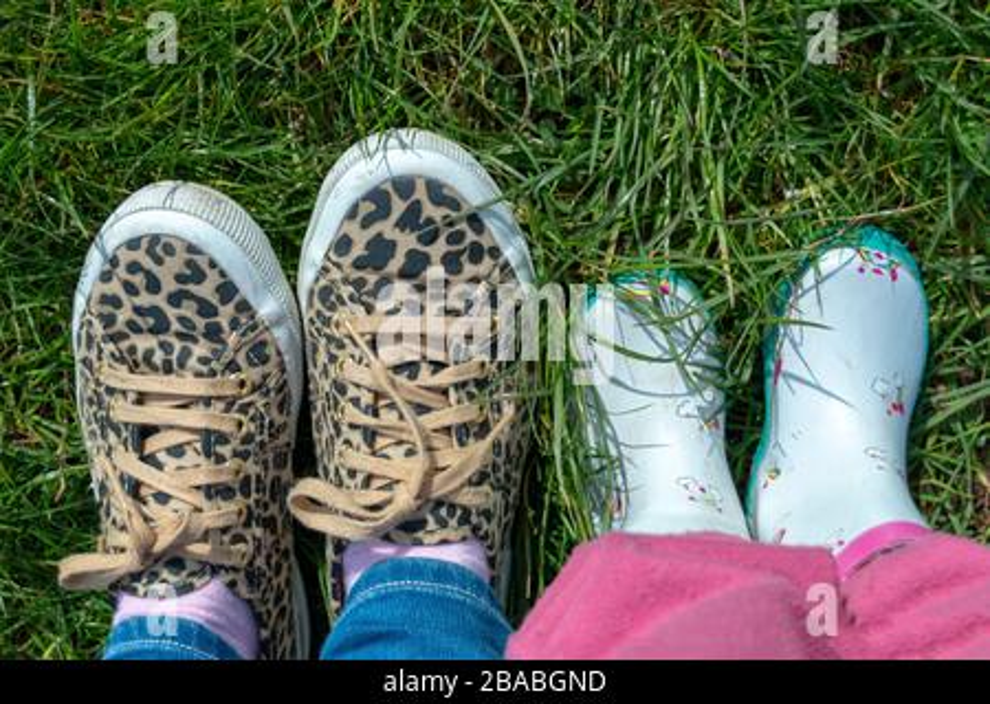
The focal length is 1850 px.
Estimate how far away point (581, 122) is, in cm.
83.9
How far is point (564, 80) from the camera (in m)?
0.84
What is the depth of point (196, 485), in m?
0.84
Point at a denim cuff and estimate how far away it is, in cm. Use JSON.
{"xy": [419, 614], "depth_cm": 79.0}
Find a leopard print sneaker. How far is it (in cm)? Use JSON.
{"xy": [425, 372], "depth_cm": 83.7}
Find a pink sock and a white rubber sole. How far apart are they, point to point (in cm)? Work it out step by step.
Pink sock: at (388, 551), depth ≈ 83.0 cm
White rubber sole: at (236, 260), depth ≈ 83.3 cm
Gap in the image plane ≈ 14.8 cm
Depth gap = 83.3 - 83.0 = 0.3 cm
Straight-line distance = √(gap in the image plane² + depth gap²) = √(14.8² + 0.3²) = 14.8 cm
